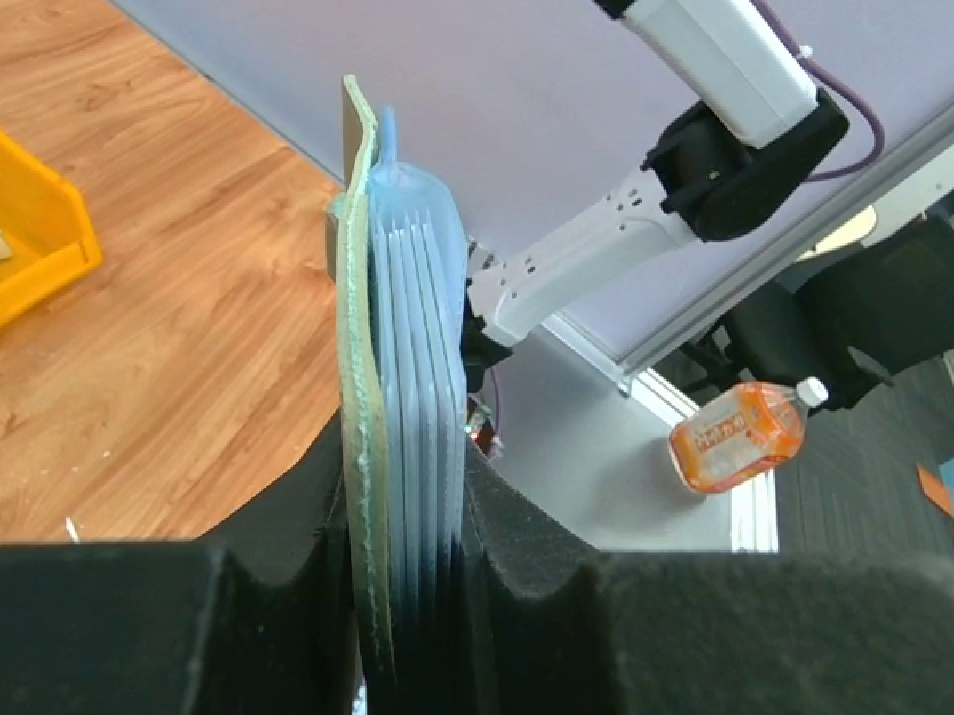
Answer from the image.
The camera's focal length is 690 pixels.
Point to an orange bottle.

(745,432)

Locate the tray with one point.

(32,187)

